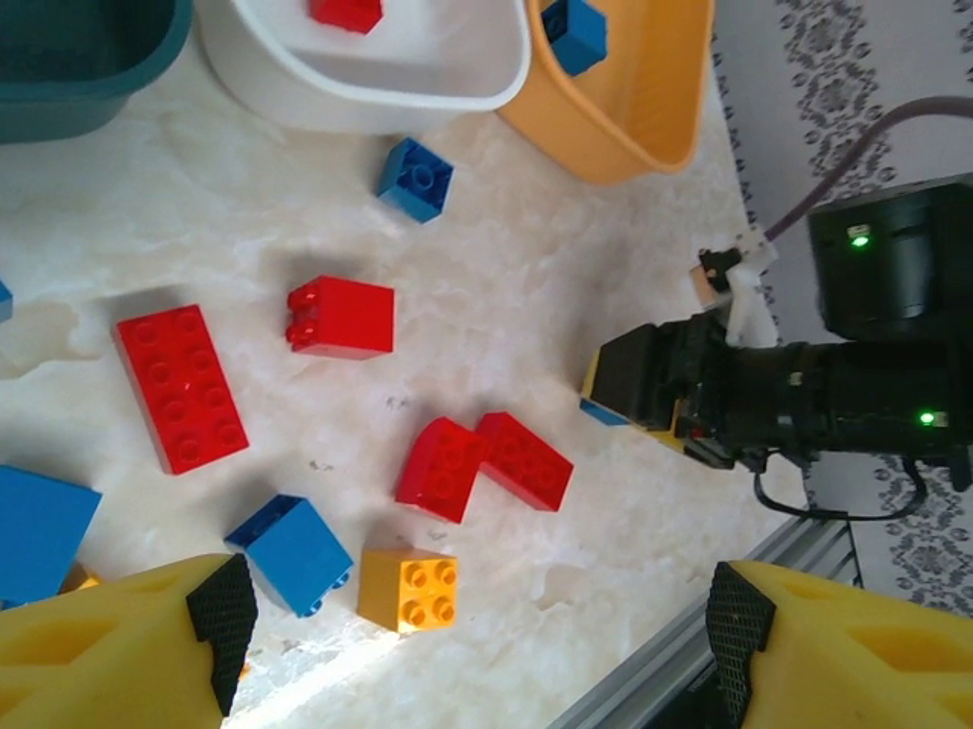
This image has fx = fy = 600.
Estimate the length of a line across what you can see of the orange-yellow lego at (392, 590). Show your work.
Actual span ≈ 4.8 cm
Edges: (359, 588), (456, 595)
Apparent span = sqrt((456 - 359)^2 + (595 - 588)^2) = 97 px
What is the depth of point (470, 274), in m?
0.36
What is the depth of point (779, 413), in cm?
30.4
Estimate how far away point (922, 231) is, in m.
0.24
